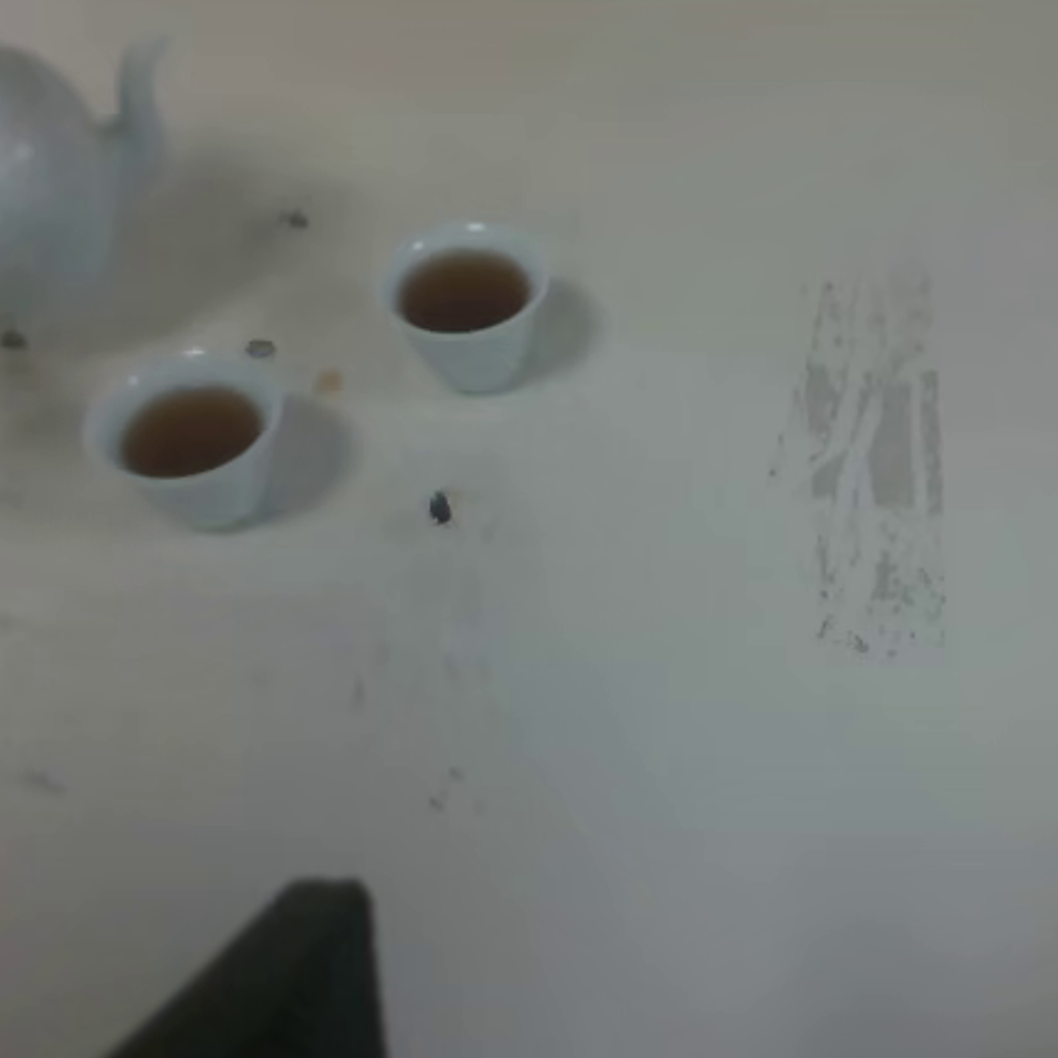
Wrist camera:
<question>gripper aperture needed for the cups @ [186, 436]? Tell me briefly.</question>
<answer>The cups @ [186, 436]: about 52 millimetres.</answer>
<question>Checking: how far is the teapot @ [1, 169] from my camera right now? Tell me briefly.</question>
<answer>Roughly 424 millimetres from the viewpoint.</answer>
